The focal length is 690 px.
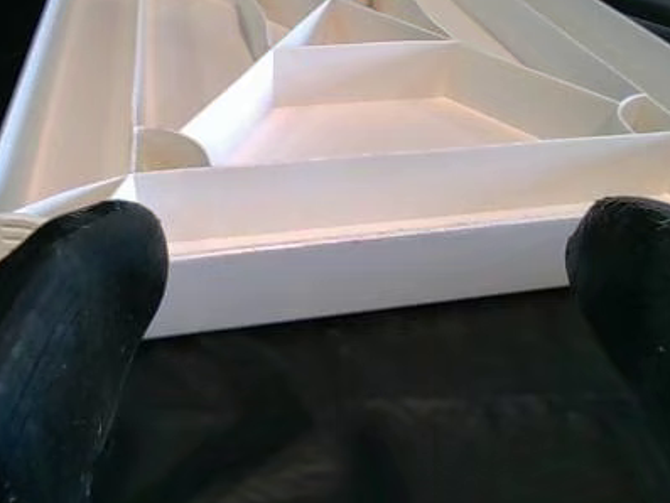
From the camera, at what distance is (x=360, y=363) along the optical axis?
0.710ft

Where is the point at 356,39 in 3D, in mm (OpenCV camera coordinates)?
(13, -121, 388)

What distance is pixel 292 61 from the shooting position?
0.337m

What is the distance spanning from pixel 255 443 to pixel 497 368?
0.077 m

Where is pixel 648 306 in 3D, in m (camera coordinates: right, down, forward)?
(0.038, 0.006, 0.085)

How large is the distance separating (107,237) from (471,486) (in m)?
0.130

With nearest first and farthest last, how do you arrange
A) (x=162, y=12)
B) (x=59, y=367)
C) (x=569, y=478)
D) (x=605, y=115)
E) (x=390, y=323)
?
1. (x=59, y=367)
2. (x=569, y=478)
3. (x=390, y=323)
4. (x=605, y=115)
5. (x=162, y=12)

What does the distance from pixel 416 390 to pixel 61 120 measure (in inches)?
7.51

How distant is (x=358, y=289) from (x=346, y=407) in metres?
0.042

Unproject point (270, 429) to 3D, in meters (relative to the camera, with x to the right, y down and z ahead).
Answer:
(-0.018, 0.049, 0.195)

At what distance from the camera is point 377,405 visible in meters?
0.202

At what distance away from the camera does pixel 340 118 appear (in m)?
0.336

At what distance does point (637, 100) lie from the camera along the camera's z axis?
1.011 feet

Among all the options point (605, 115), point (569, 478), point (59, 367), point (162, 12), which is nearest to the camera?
point (59, 367)

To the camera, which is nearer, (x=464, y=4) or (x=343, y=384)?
(x=343, y=384)

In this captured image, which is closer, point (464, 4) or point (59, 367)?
point (59, 367)

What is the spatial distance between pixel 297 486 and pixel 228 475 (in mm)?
18

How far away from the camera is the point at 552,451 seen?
19.0 cm

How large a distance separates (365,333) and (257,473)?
0.201 ft

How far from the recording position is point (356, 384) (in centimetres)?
20.9

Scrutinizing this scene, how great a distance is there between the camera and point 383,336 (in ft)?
0.740

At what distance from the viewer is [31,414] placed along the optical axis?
0.064 meters

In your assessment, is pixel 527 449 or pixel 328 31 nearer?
pixel 527 449
